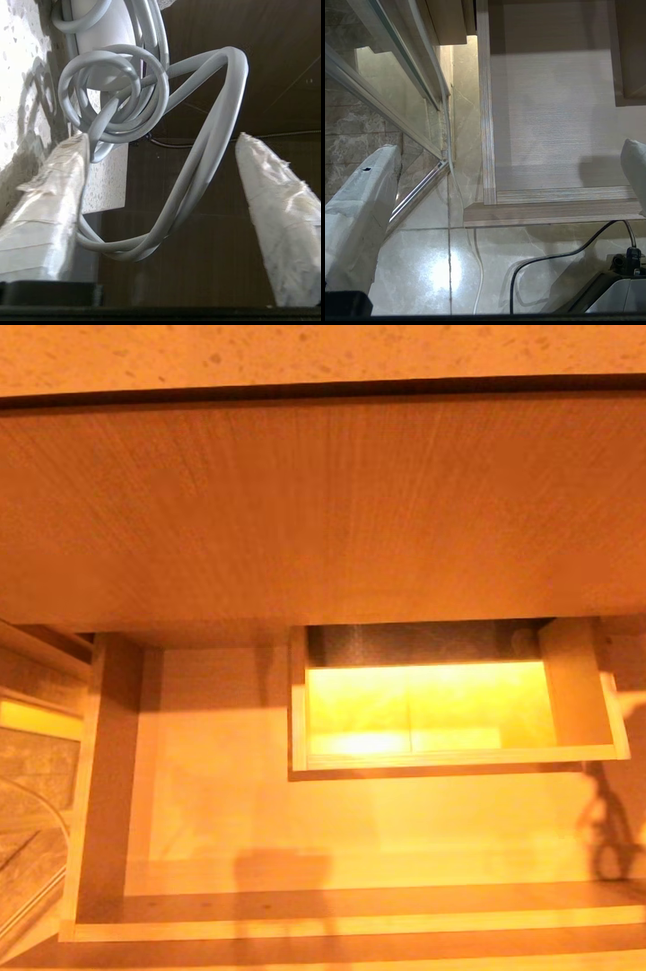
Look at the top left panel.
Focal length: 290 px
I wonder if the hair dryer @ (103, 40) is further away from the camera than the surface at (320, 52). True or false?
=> false
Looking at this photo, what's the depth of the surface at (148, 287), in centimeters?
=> It's roughly 115.9 centimeters from the lens.
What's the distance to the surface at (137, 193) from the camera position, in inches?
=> I'd say 47.7 inches.
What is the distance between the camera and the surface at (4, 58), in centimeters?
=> It's roughly 9.9 centimeters from the lens.
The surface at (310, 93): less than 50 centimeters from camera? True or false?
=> false
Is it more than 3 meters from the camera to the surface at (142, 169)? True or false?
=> false
